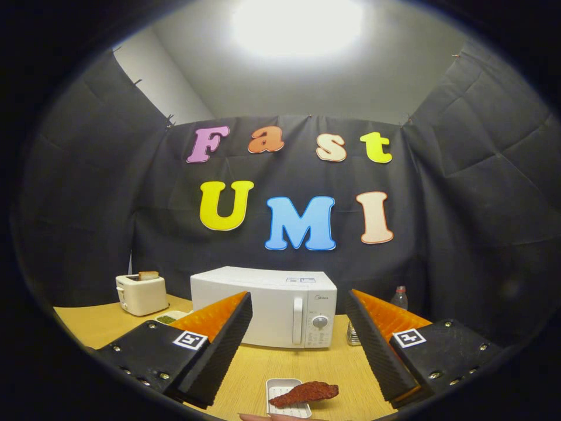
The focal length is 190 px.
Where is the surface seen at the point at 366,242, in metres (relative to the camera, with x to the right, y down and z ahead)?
(0.390, 0.167, 0.803)

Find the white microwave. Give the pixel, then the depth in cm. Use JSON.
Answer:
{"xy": [264, 305], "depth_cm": 41.2}

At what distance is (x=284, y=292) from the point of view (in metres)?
0.415

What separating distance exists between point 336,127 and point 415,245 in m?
0.928

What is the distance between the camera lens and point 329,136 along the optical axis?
1.061 metres

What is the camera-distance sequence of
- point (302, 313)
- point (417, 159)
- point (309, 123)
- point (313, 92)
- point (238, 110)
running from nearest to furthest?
point (302, 313) → point (417, 159) → point (309, 123) → point (313, 92) → point (238, 110)

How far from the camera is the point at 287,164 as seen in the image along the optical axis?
102.2cm

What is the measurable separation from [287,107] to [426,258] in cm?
231.1

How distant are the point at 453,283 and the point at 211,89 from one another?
2927 mm

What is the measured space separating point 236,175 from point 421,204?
1.006m

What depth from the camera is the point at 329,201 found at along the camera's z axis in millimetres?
914

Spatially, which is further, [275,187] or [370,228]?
[275,187]

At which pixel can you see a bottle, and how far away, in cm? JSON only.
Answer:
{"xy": [399, 298], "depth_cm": 41.5}

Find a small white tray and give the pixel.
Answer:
[276, 388]

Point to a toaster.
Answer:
[141,293]

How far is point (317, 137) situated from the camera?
1067 millimetres

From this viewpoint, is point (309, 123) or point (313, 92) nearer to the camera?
point (309, 123)

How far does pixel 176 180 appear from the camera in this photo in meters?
1.044

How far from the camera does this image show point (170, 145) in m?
1.111

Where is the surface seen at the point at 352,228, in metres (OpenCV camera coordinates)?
(0.333, 0.094, 0.845)

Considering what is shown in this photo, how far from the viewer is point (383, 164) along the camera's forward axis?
37.03 inches
